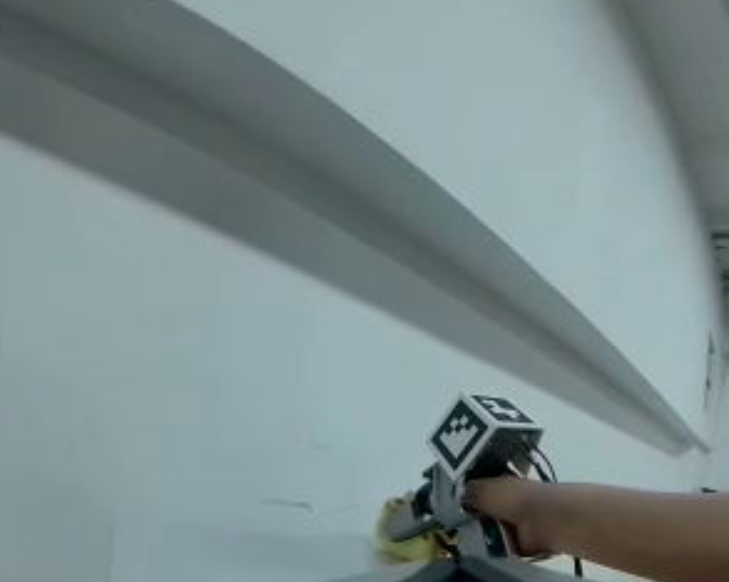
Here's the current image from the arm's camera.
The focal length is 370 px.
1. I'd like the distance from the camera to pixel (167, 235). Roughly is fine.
From where the picture was taken, pixel (167, 235) is about 510 mm away.
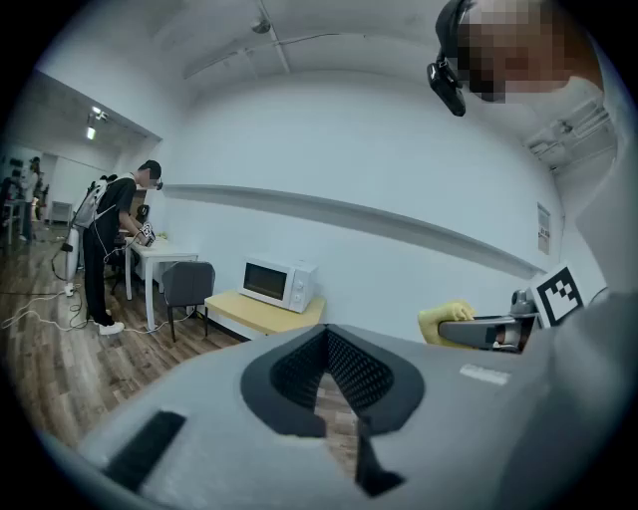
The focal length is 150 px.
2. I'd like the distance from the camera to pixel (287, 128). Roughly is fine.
From where the picture was taken, pixel (287, 128) is about 1123 mm away.
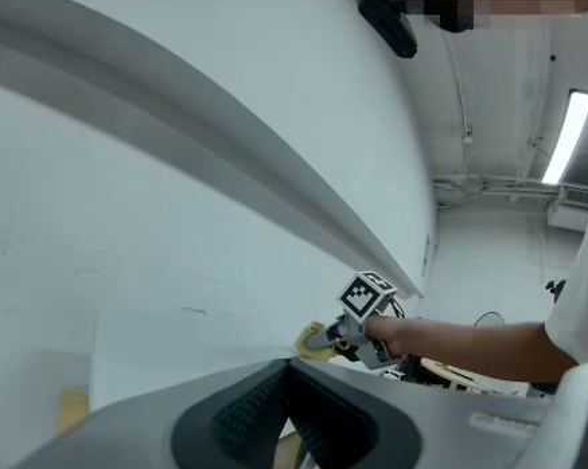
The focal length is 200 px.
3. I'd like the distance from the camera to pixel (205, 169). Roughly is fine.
From where the picture was taken, pixel (205, 169) is about 541 mm away.
